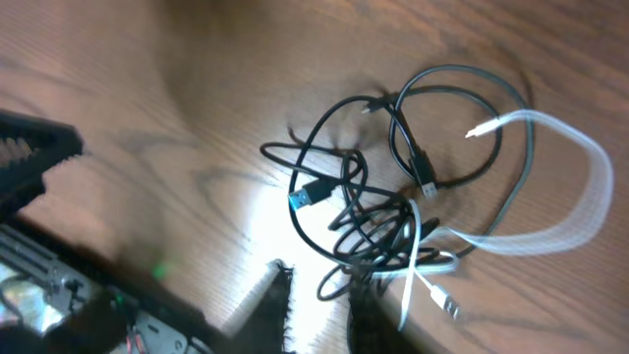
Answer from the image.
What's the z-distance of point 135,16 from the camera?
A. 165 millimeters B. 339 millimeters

B

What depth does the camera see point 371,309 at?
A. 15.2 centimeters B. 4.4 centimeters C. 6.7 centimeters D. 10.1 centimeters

C

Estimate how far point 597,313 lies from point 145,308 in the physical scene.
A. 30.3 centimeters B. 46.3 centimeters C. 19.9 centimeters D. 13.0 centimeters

B

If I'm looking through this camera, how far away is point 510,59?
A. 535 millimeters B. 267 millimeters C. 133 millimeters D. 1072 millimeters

B

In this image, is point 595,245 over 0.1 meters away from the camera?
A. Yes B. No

A

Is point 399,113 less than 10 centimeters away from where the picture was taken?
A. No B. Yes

A

